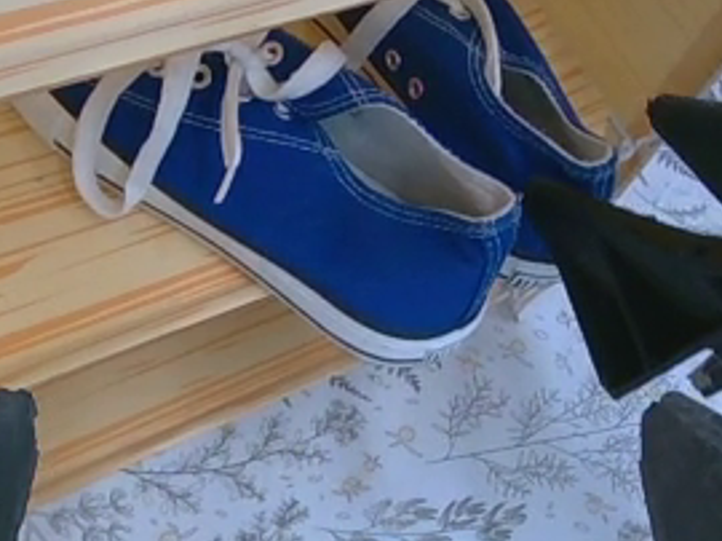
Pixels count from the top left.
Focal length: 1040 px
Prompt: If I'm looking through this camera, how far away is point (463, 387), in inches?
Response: Approx. 22.4 inches.

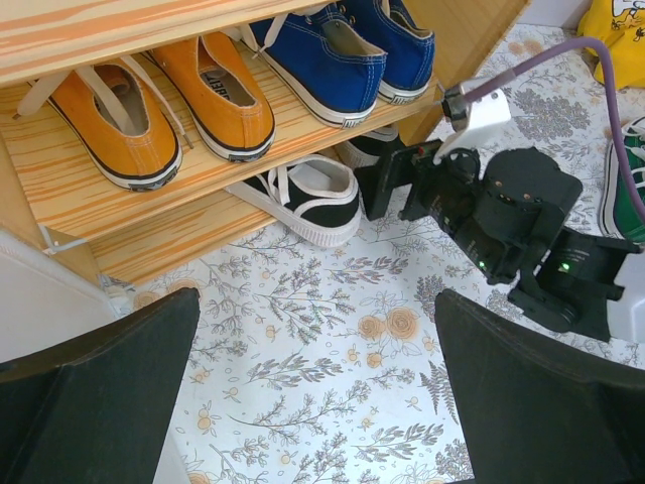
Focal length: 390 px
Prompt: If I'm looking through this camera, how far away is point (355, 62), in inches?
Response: Approx. 12.8 inches.

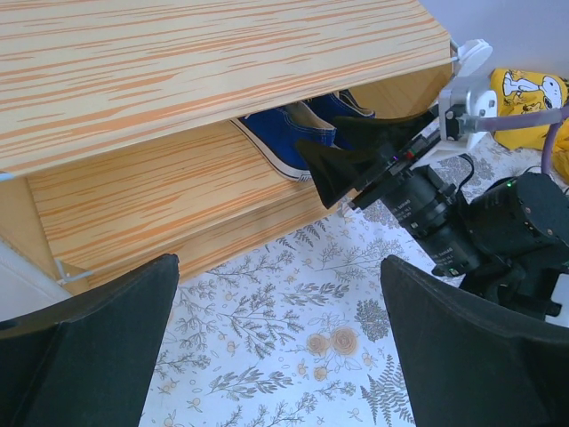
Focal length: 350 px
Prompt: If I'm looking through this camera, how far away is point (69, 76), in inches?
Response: Approx. 8.2 inches.

